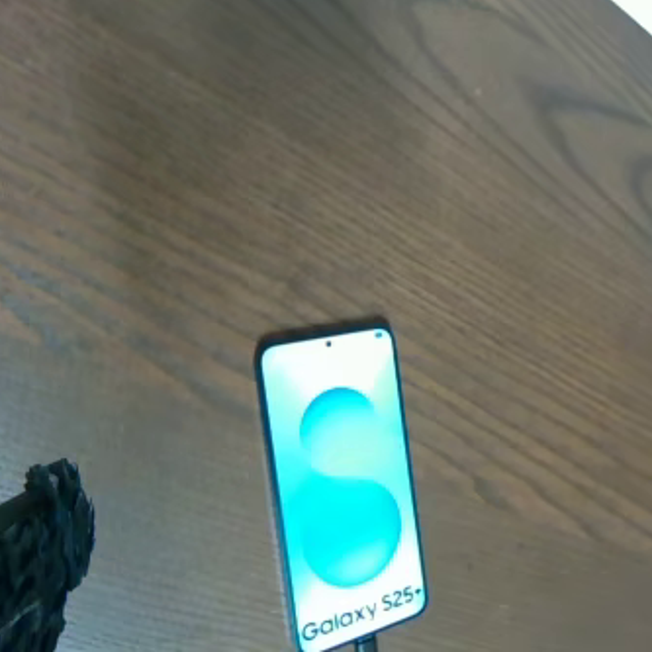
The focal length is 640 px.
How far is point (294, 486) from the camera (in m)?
0.312
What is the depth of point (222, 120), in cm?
31.1
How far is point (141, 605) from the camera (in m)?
0.284
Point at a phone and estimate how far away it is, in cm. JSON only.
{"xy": [327, 371], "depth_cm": 32.3}
